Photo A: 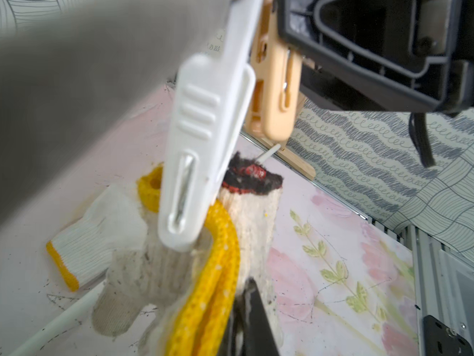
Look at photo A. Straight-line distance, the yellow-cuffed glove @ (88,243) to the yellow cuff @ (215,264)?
Approximately 289 mm.
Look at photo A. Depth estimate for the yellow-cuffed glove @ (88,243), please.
Approximately 300 mm.
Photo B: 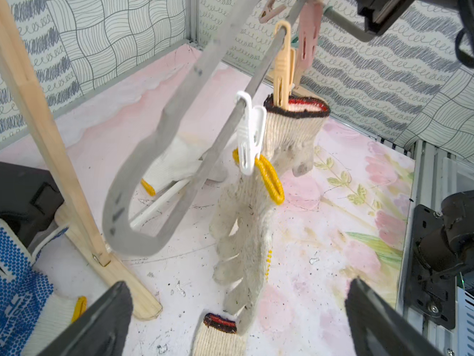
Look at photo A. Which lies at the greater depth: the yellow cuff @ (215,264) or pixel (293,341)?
Pixel (293,341).
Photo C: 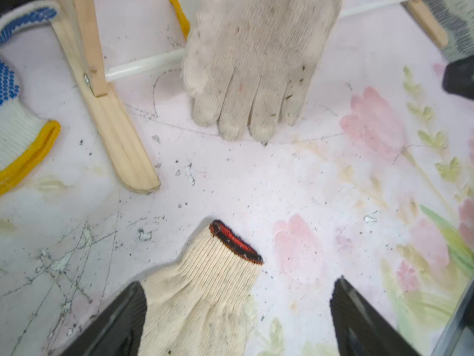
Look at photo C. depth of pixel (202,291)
Approximately 221 mm.
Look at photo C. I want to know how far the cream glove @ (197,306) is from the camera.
Approximately 218 mm.
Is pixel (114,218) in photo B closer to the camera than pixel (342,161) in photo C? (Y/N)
Y.
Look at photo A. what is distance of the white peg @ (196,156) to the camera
Approximately 68 mm.
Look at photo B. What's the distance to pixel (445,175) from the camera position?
Approximately 556 mm.
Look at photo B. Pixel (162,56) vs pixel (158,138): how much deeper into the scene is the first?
Approximately 561 mm.
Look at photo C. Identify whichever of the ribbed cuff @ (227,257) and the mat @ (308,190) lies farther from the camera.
The mat.
